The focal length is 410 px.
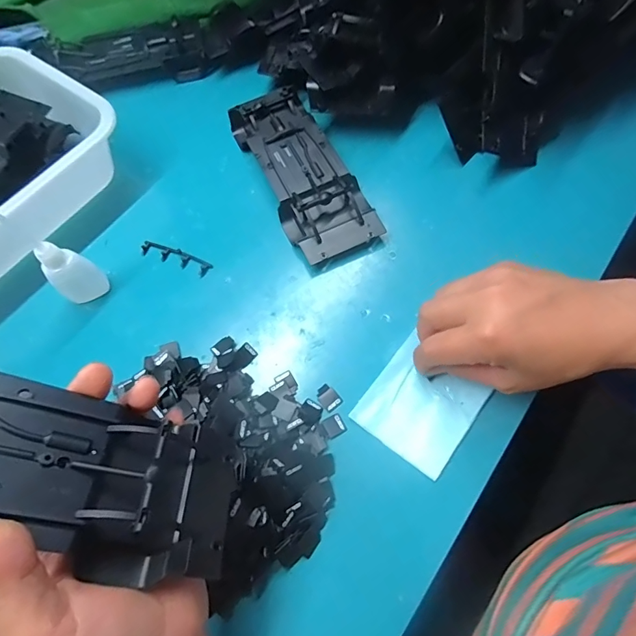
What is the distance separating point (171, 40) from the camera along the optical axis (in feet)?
1.46

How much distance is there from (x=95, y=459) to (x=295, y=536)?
13.6 centimetres

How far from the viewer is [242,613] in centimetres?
25.6

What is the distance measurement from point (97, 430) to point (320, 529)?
153mm

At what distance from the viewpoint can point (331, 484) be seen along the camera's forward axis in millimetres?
282

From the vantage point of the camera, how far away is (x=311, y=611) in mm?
259

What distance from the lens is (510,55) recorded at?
0.35 metres

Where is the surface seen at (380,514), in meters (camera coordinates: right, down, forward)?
(0.042, 0.132, 0.278)

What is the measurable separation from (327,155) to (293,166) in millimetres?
33

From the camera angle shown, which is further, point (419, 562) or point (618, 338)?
point (419, 562)

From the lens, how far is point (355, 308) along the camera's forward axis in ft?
1.11

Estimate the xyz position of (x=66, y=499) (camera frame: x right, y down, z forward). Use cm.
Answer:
(-10.6, 7.6, 17.4)

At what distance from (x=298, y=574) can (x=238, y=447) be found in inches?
3.49

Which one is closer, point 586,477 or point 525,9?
point 525,9

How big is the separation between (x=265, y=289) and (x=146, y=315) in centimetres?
10.2

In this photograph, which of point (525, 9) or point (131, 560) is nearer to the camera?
point (131, 560)

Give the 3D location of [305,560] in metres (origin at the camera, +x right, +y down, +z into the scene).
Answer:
(-0.008, 0.157, 0.268)

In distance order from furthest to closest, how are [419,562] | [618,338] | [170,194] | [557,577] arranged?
[170,194] > [557,577] > [419,562] > [618,338]

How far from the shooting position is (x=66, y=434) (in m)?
0.19

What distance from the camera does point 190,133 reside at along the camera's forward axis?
16.65 inches

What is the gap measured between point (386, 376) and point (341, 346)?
43mm

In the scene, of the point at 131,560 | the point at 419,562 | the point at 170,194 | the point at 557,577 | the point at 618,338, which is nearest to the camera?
the point at 131,560

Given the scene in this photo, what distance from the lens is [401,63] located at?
1.186ft
